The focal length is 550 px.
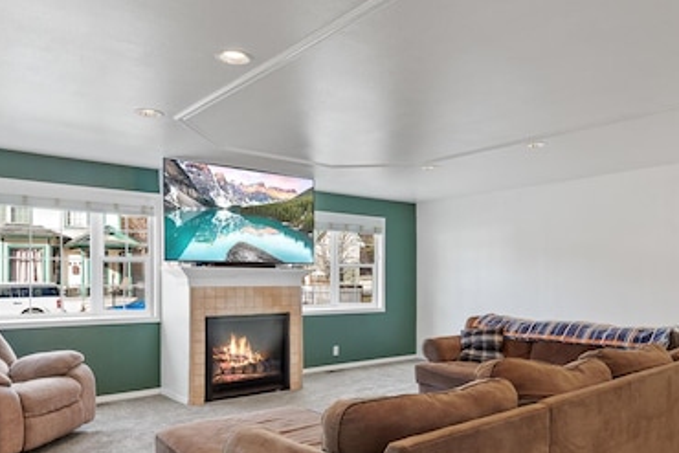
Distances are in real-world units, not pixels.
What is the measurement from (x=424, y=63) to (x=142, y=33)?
1.39 meters

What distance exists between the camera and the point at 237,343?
5612 mm

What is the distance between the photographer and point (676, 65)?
2935mm

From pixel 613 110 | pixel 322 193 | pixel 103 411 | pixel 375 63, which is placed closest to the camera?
pixel 375 63

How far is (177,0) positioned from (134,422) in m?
3.41

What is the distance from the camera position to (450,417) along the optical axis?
1.65 m

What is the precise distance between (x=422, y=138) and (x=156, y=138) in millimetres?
2150

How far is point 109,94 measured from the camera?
3523mm

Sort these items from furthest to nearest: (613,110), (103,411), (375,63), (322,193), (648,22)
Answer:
(322,193) > (103,411) > (613,110) > (375,63) > (648,22)

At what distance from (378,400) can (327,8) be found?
1.62 meters

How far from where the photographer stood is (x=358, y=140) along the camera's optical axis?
4585mm

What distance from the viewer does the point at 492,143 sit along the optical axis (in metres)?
4.69

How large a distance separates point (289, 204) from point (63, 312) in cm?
241

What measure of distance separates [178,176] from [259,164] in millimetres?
806

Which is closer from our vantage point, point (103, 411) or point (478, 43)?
point (478, 43)

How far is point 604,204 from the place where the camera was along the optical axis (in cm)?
590

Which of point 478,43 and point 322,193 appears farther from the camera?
point 322,193

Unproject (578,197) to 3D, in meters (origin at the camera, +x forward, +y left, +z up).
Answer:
(6.14, -2.71, 0.31)

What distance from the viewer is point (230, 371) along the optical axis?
549cm

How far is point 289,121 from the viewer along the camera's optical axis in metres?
4.09

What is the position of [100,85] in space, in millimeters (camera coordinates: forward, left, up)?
(3367, 1395, 808)

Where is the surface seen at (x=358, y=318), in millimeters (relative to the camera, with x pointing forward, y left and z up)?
(7294, -269, -1260)

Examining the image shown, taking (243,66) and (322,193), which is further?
(322,193)
